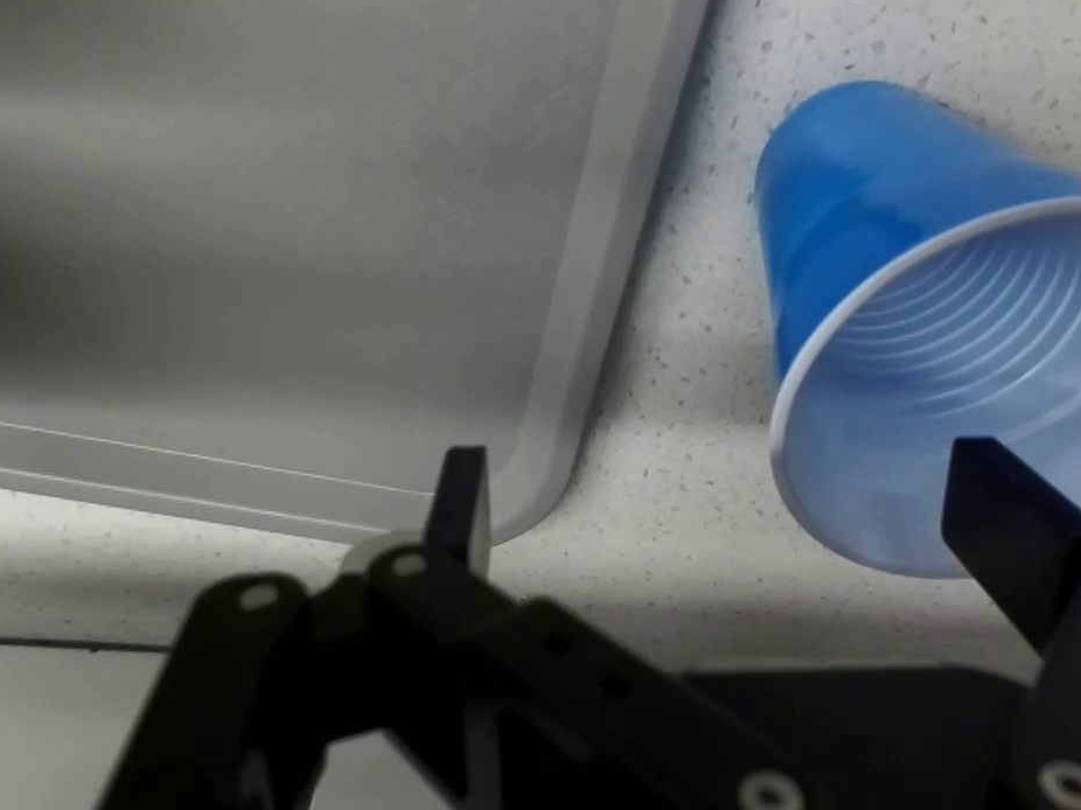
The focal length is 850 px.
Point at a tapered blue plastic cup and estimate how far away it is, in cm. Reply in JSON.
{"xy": [1013, 306], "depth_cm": 21.7}
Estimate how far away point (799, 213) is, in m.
0.195
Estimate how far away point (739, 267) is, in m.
0.280
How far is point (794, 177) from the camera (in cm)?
21.4
